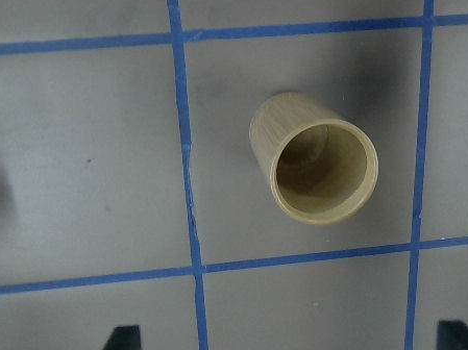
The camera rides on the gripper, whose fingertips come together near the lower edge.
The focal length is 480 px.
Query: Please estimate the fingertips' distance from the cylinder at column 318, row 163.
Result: ~0.315m
